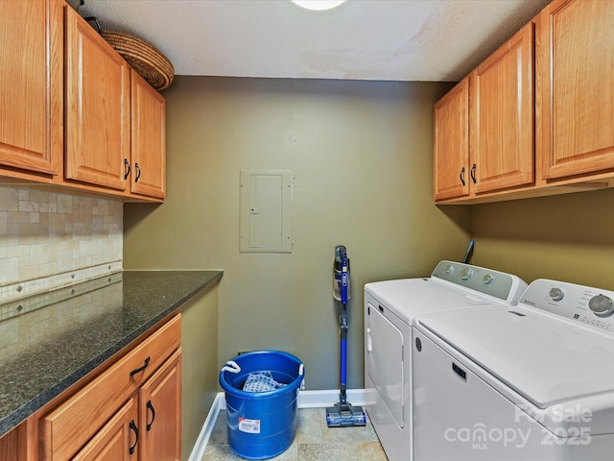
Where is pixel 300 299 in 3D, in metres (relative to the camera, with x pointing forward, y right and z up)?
(1.97, -0.05, -0.50)

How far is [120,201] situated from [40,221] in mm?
556

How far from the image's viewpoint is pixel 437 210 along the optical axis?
6.62 ft

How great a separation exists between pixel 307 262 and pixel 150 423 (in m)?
1.22

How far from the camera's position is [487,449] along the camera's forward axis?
29.5 inches

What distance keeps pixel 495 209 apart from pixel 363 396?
5.19ft

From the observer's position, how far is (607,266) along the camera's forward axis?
1.18 m

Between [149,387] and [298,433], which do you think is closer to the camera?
[149,387]

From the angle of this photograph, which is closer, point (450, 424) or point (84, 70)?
point (450, 424)

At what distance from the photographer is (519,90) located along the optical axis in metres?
1.22

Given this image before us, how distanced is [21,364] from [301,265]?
4.79ft

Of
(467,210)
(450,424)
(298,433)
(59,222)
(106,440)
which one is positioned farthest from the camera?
(467,210)

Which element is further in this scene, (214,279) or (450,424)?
(214,279)

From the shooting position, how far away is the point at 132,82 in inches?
58.7

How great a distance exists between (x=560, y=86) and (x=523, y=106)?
0.50ft

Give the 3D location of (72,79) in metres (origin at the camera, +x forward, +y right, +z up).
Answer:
(1.09, -0.94, 0.61)

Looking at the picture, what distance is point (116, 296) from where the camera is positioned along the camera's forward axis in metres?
1.29

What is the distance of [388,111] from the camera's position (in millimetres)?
1982

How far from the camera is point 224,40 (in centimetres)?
153

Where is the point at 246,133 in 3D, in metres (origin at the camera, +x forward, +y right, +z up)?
(1.94, -0.43, 0.68)

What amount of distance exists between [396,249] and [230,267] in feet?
3.98

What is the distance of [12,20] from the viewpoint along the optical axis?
2.89 ft

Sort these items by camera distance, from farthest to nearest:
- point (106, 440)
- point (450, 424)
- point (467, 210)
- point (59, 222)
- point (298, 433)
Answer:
point (467, 210) > point (298, 433) > point (59, 222) > point (450, 424) > point (106, 440)
